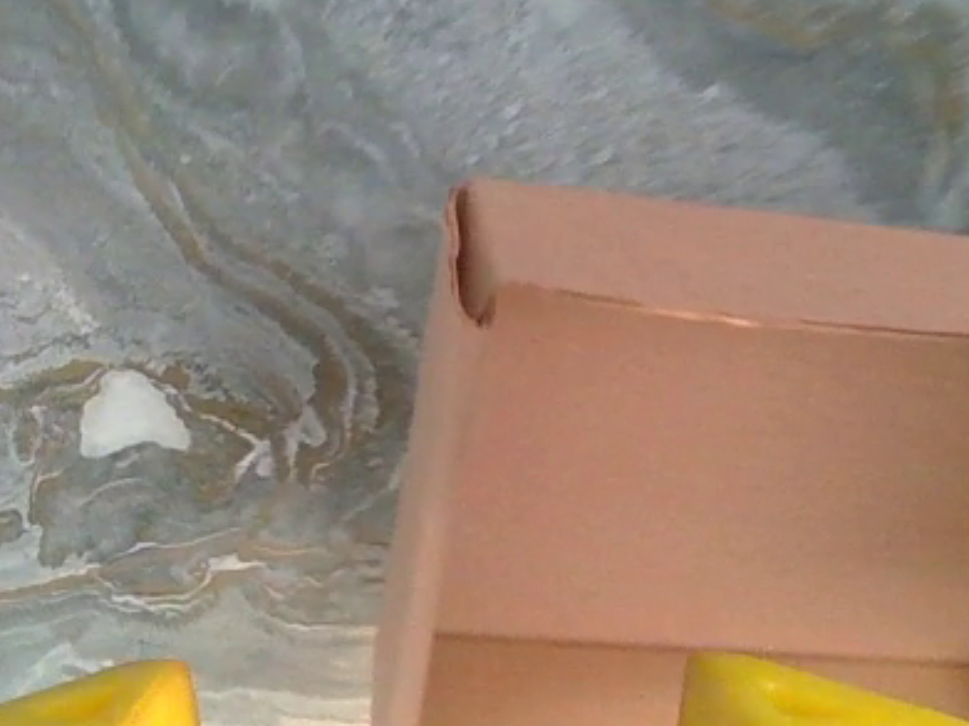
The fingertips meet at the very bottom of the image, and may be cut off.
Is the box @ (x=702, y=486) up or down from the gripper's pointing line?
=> down
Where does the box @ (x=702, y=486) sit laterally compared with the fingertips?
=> right: 5.0 centimetres
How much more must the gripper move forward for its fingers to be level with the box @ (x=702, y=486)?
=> 8.4 centimetres
